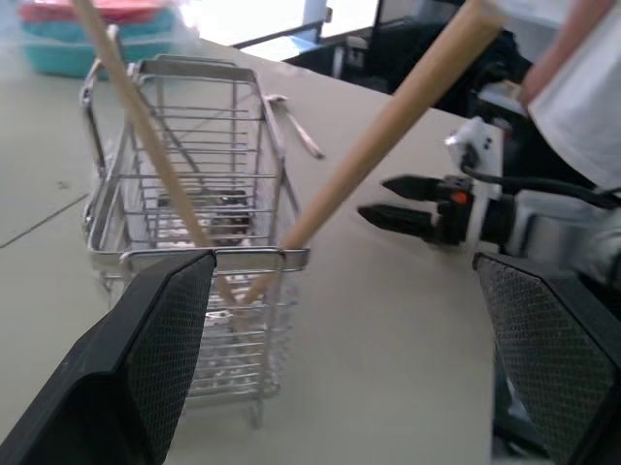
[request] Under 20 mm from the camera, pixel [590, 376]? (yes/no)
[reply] No.
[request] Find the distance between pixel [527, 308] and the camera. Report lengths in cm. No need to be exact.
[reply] Estimated at 8 cm.
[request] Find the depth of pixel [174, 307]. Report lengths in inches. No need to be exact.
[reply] Its depth is about 3 in.
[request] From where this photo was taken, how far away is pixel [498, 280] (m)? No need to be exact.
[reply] Somewhere near 0.09 m.
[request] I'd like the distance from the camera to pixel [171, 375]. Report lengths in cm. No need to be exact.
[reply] 7 cm or so.
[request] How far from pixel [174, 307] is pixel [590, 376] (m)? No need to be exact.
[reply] I'd say 0.07 m.
